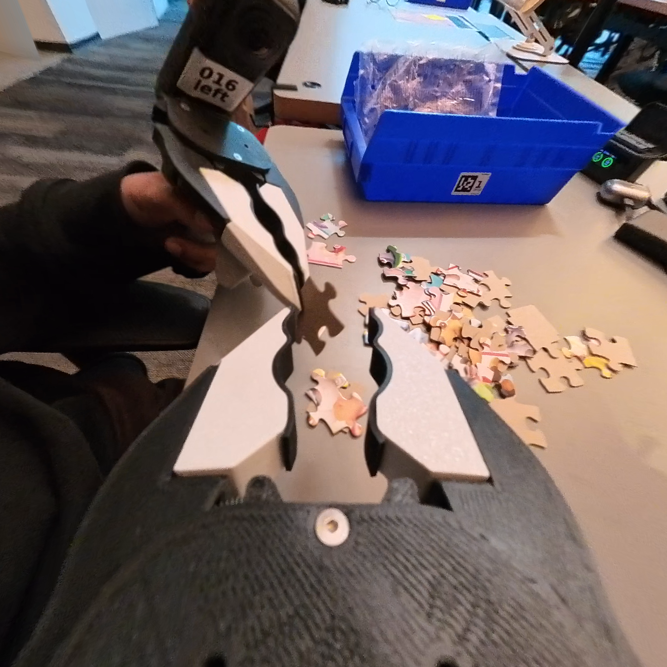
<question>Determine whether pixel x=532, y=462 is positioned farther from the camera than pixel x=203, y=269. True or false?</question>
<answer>false</answer>
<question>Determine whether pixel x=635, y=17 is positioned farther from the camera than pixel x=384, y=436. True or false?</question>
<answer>true</answer>
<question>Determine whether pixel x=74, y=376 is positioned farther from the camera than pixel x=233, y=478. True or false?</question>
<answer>true</answer>
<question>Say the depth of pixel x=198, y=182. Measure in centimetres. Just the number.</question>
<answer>16.0</answer>
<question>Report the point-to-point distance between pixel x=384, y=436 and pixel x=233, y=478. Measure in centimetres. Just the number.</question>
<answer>3.7</answer>
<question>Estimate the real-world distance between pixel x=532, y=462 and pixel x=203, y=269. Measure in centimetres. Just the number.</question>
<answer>24.4</answer>
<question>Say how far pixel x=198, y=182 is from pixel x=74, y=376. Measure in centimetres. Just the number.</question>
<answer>27.3</answer>
